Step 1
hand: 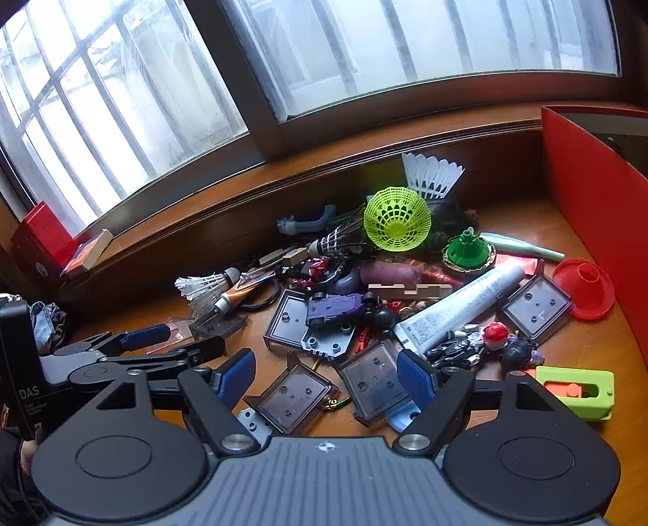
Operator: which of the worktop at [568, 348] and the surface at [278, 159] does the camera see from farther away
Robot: the surface at [278, 159]
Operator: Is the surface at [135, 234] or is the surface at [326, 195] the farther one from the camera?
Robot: the surface at [135, 234]
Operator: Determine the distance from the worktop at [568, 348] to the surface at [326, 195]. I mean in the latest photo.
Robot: 300 mm
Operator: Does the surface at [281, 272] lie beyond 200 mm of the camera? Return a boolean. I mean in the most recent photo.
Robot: true
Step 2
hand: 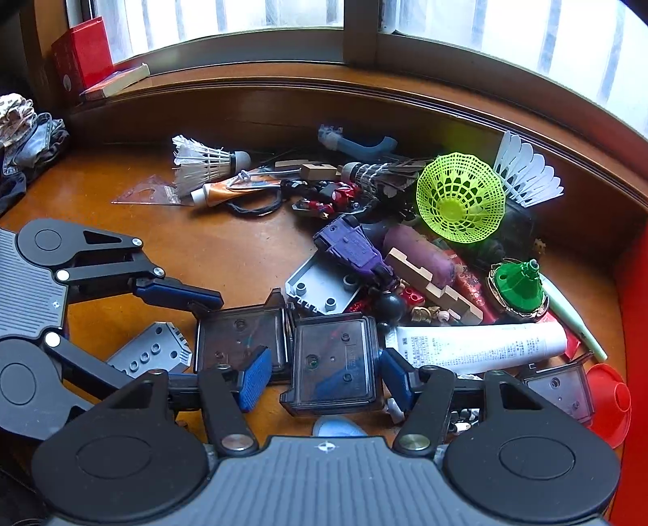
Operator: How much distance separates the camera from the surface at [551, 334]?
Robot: 161 mm
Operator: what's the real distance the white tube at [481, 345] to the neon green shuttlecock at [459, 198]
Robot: 96 mm
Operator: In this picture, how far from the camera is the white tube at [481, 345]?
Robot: 165 mm
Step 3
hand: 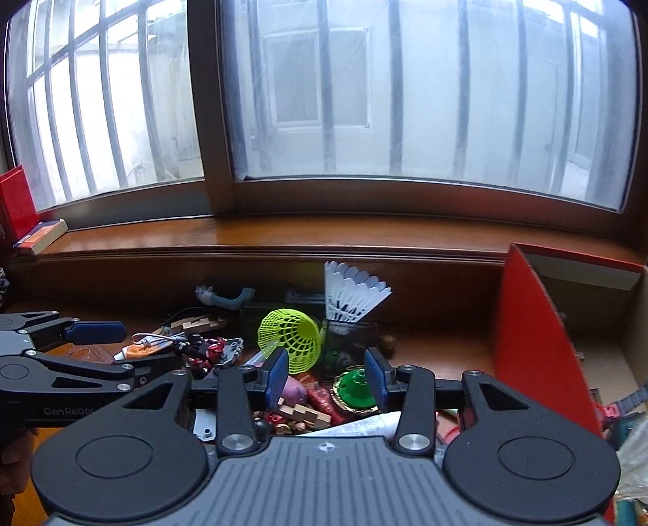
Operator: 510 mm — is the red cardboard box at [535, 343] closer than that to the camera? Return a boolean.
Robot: true
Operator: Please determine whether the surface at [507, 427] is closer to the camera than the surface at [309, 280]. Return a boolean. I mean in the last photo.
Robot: true
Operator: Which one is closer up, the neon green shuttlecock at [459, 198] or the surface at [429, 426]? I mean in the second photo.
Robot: the surface at [429, 426]
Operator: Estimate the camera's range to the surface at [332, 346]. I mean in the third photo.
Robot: 289 mm
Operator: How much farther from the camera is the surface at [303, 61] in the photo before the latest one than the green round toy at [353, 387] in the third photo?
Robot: 60 mm
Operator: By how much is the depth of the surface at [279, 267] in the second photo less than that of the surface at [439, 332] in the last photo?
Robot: 114 mm
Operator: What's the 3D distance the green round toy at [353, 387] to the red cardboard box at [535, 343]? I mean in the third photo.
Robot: 163 mm
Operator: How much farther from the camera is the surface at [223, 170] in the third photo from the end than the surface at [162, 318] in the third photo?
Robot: 93 mm
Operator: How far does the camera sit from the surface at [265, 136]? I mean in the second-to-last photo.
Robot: 305 mm
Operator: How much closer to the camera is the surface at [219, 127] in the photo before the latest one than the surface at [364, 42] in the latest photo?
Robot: 53 mm
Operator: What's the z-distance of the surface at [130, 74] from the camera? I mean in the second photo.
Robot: 355 mm
